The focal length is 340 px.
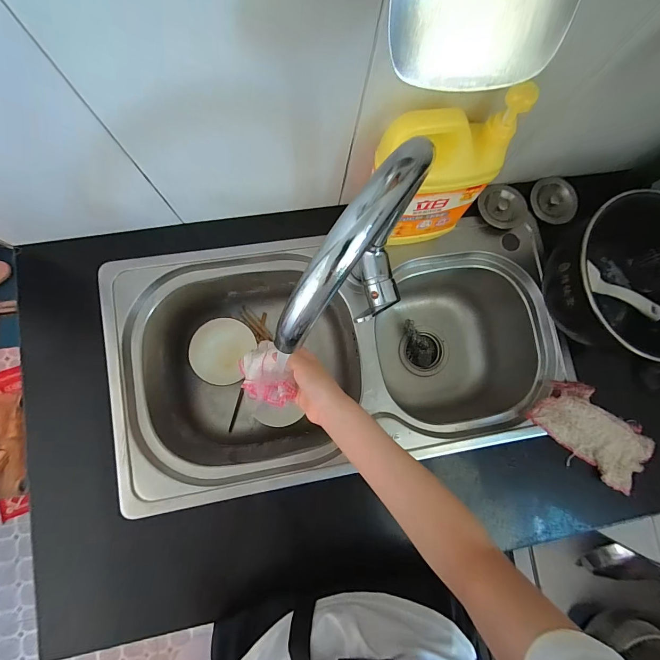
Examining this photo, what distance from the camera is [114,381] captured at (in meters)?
0.497

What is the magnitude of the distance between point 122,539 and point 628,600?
1415 millimetres

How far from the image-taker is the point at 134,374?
1.696ft

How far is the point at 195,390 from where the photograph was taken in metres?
0.682

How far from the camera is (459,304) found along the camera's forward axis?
721 millimetres

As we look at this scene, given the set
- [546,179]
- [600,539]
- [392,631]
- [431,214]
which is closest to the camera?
[392,631]

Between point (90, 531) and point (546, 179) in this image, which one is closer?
point (90, 531)

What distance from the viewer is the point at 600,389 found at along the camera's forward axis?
0.626m

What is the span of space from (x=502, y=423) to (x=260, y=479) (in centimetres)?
39.1

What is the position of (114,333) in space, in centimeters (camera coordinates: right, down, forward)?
(-32.1, 0.5, 50.7)

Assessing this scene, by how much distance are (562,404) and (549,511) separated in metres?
0.168

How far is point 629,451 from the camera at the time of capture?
1.719 feet

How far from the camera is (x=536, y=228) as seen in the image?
1.879 feet

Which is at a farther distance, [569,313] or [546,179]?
[546,179]

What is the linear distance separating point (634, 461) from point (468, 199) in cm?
48.9

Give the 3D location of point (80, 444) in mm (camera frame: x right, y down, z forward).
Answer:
(-379, 173, 520)

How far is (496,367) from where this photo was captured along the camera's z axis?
686mm

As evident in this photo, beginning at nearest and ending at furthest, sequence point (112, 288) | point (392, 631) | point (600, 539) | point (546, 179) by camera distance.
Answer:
point (392, 631), point (112, 288), point (546, 179), point (600, 539)

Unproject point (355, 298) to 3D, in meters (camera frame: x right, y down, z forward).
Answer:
(0.043, -0.053, 0.566)

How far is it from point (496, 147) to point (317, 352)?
0.475 metres

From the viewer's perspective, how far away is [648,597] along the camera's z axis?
99.1 centimetres

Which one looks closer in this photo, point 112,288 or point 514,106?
point 514,106

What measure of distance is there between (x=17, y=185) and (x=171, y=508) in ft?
1.606
